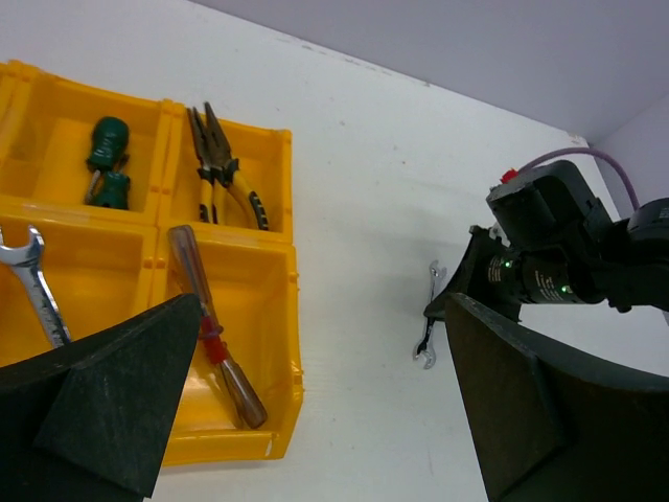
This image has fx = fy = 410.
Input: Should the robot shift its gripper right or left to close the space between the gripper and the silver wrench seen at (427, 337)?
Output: right
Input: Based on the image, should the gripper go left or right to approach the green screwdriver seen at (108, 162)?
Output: left
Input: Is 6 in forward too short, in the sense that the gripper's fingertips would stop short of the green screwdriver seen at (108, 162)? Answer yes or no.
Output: yes
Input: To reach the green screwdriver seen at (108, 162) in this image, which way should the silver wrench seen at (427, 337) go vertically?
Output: up
